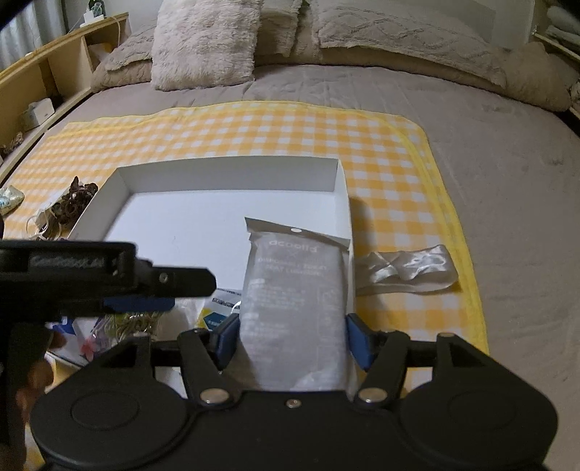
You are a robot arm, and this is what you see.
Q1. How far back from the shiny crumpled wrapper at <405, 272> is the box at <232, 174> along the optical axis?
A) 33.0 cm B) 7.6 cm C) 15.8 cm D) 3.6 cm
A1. B)

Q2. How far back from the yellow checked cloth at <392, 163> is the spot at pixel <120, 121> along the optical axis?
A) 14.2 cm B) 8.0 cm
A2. A)

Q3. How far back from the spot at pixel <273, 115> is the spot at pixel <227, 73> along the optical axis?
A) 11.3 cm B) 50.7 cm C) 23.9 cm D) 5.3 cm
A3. A)

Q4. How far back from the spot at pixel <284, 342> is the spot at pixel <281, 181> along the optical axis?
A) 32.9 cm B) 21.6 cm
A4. B)

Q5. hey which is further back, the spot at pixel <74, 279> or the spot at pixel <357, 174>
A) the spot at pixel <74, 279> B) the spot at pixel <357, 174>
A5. B)

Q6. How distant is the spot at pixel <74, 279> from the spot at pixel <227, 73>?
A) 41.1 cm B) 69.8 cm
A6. B)

